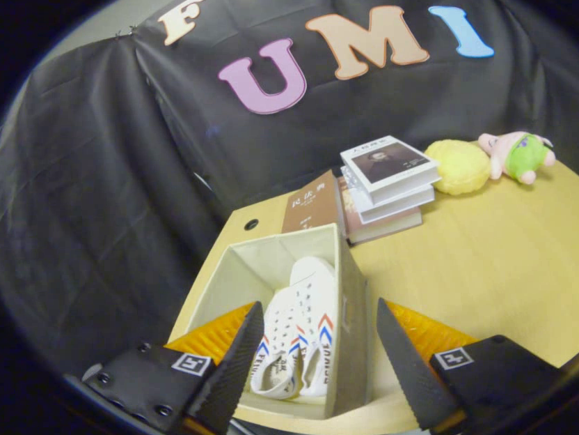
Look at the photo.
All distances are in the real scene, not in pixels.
Say how far the spot at pixel x=378, y=234 is from the spot at pixel x=197, y=146.
~823 mm.

Estimate depth: the spot at pixel x=498, y=266.
~255 mm.

Need depth of the spot at pixel x=197, y=146 from the camera.
~879 mm.

Which is more close to camera, the spot at pixel x=439, y=262 or the spot at pixel x=378, y=234?
The spot at pixel x=439, y=262.

